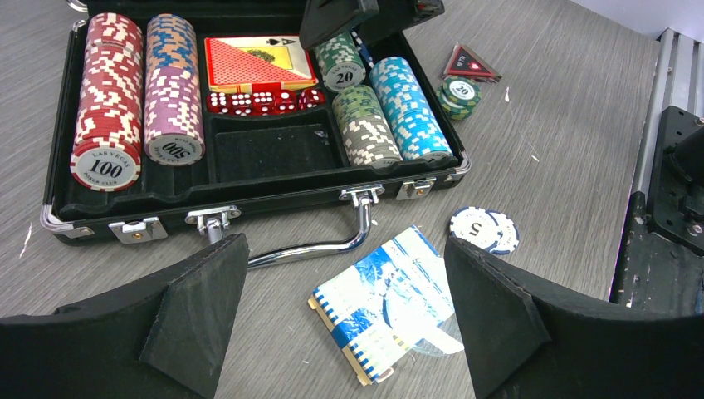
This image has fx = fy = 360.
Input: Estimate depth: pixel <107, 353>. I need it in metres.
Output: roughly 0.065m
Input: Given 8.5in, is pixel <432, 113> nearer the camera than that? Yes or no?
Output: no
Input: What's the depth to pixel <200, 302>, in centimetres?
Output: roughly 10.3cm
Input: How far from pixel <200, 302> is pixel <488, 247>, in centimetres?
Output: roughly 22.9cm
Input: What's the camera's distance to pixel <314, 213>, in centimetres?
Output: roughly 28.0cm
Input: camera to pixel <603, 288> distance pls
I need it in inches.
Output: roughly 11.4in
